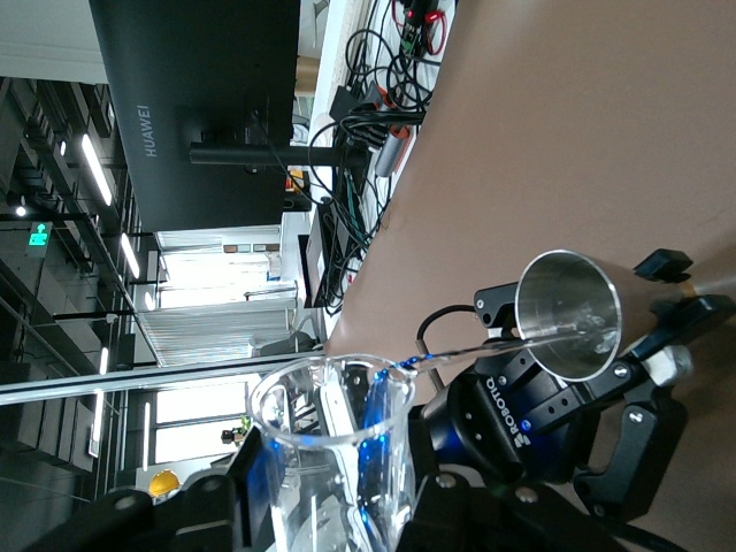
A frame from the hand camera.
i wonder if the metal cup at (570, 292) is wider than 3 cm Yes
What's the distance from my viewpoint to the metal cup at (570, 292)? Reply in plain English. The camera sees the metal cup at (570, 292) at a depth of 17 cm.
